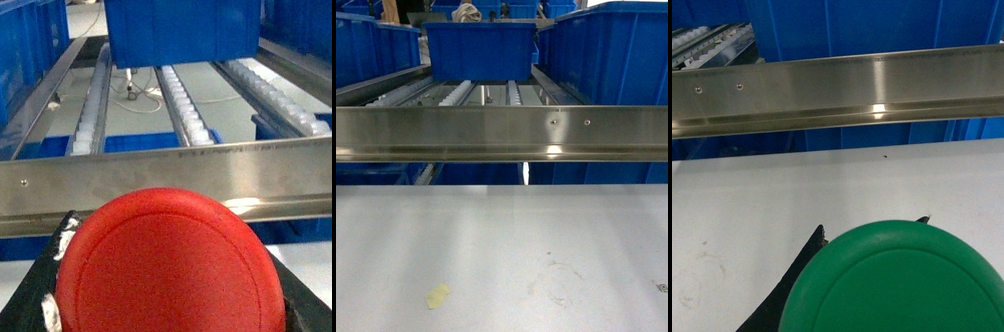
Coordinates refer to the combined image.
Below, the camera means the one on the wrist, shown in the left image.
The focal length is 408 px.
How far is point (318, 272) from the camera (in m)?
0.492
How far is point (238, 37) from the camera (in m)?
0.864
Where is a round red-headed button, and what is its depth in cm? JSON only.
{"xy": [170, 279], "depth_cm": 6.7}
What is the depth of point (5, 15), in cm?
59.2
